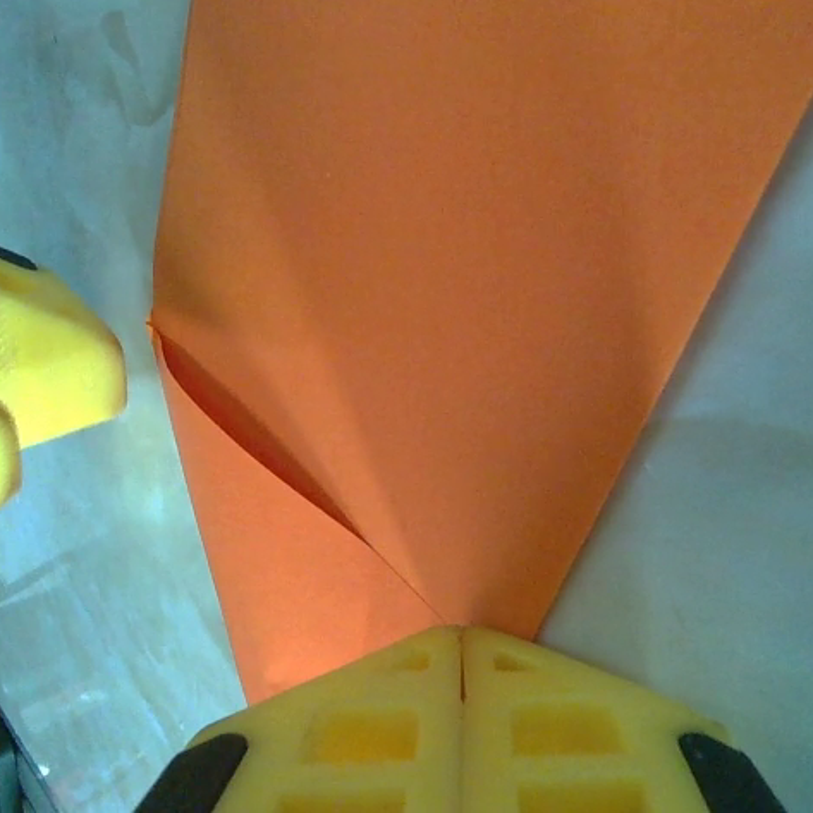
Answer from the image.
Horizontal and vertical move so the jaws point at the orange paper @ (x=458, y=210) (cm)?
Left 0.0 centimeters, up 5.9 centimeters.

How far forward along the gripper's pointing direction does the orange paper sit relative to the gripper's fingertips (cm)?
About 1.4 centimeters.

